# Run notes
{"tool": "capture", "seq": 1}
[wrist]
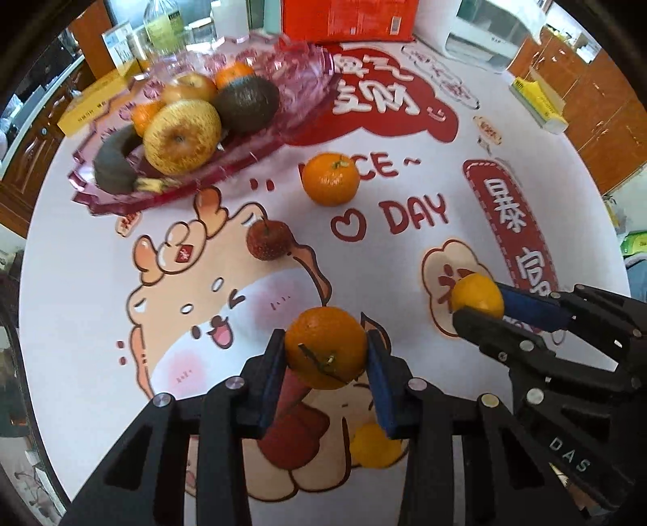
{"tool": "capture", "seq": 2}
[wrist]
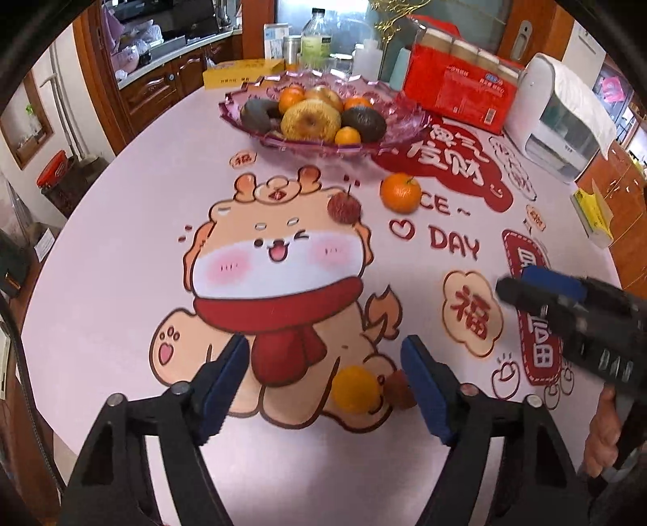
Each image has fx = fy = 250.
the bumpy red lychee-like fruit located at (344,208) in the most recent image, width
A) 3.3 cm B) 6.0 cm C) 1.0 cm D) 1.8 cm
A

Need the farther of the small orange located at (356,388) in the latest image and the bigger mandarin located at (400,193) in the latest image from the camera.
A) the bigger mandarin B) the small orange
A

